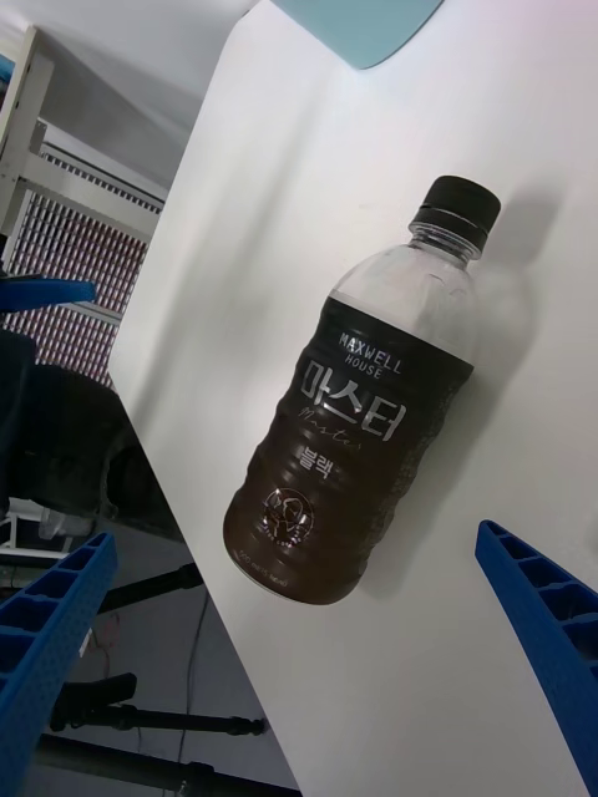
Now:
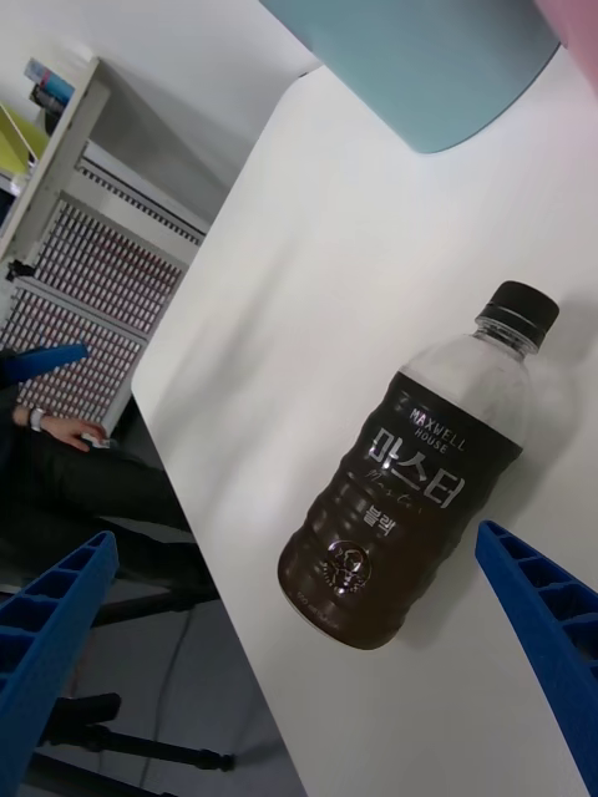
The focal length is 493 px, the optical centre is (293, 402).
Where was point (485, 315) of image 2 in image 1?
[418, 220]
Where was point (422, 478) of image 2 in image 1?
[358, 410]
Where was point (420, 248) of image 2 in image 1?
[365, 172]
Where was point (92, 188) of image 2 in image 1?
[51, 170]
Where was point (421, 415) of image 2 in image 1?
[350, 339]
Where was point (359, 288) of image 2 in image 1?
[308, 226]
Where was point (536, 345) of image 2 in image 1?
[478, 248]
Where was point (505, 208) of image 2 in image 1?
[447, 110]
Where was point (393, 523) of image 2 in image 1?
[331, 464]
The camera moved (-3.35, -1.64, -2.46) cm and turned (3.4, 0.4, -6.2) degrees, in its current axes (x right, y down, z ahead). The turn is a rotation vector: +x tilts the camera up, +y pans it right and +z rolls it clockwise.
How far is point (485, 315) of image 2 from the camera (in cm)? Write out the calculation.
In image 1: (418, 220)
Lens distortion: small
Corrected for the turn = (418, 220) rotated by (-3.4, -0.4, 6.2) degrees = (429, 267)
Disparity in x = 429 - 485 = -56 px
Pixels from centre = 429 - 293 = 136 px
Depth = (focal length * move right - pixels from centre * move ahead) / disparity = (493 * (-3.35) - 136 * (-2.46)) / (-56) = (-1651.55 - (-334.56)) / (-56) = -1316.99 / (-56) = 23.5 cm
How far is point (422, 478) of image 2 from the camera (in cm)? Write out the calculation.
In image 1: (358, 410)
Lens distortion: small
Corrected for the turn = (358, 410) rotated by (-3.4, -0.4, 6.2) degrees = (352, 446)
Disparity in x = 352 - 422 = -70 px
Pixels from centre = 352 - 293 = 59 px
Depth = (focal length * move right - pixels from centre * move ahead) / disparity = (493 * (-3.35) - 59 * (-2.46)) / (-70) = (-1651.55 - (-145.14)) / (-70) = -1506.41 / (-70) = 21.5 cm
